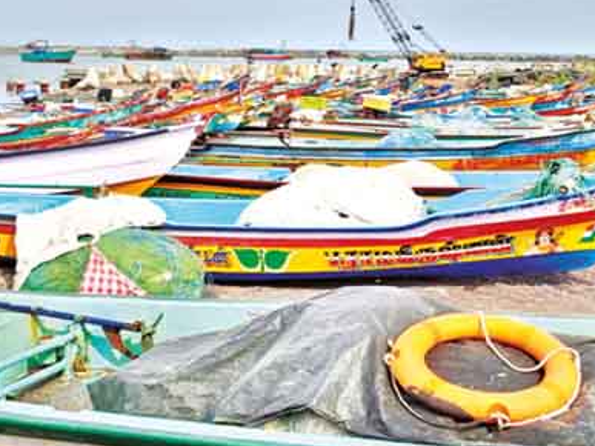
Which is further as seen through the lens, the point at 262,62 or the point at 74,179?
the point at 262,62

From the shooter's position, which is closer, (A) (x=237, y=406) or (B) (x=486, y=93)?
(A) (x=237, y=406)

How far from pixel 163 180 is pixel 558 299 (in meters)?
4.03

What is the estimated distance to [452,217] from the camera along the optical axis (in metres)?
6.40

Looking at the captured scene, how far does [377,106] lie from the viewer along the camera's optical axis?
55.5 ft

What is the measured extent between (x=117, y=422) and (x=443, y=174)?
6.73m

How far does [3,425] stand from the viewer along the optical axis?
267 centimetres

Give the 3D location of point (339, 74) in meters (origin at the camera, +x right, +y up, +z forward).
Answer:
(1.57, 5.69, 33.94)

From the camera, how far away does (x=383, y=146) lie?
10.3m

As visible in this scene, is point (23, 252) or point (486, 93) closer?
point (23, 252)

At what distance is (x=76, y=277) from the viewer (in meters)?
5.20

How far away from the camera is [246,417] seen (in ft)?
8.80

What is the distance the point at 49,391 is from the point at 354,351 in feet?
5.12

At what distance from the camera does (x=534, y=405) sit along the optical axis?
100.0 inches

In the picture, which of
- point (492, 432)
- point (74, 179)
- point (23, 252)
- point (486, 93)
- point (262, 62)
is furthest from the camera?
point (262, 62)

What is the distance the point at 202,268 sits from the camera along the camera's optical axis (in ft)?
18.8

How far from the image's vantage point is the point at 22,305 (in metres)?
4.01

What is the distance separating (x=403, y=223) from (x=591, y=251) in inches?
52.3

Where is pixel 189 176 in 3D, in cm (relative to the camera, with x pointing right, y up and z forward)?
(-108, 47, 885)

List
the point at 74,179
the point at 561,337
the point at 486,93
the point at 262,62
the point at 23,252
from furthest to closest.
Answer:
the point at 262,62 → the point at 486,93 → the point at 74,179 → the point at 23,252 → the point at 561,337

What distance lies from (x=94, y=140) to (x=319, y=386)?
653 centimetres

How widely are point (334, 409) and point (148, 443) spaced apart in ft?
1.79

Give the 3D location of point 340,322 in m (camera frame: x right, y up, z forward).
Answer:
(0.13, -0.31, 2.85)
